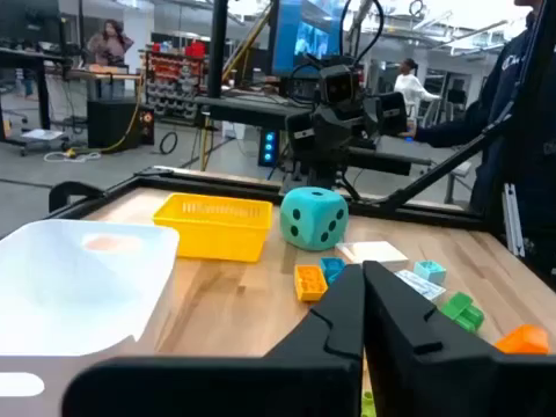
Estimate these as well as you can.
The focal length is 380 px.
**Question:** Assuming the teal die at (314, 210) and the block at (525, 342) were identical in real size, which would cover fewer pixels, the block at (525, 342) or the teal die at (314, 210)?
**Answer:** the teal die

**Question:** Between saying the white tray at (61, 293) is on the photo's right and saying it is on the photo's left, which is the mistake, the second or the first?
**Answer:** the first

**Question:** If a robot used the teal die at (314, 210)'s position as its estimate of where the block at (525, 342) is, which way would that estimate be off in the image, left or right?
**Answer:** left

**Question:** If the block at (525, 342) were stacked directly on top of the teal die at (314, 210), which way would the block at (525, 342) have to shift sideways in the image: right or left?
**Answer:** left

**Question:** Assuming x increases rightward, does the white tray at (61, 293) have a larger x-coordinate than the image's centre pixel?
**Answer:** no

